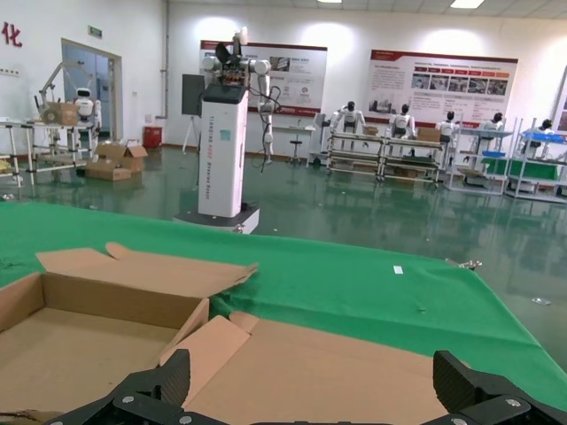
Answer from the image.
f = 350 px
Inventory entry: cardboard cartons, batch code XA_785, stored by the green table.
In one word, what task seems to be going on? Packing
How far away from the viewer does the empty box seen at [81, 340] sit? 0.43 m
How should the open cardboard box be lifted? Support it from underneath
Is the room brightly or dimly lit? Brightly lit
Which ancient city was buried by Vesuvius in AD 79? Pompeii
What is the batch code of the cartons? The batch code of the cartons is XA_785.
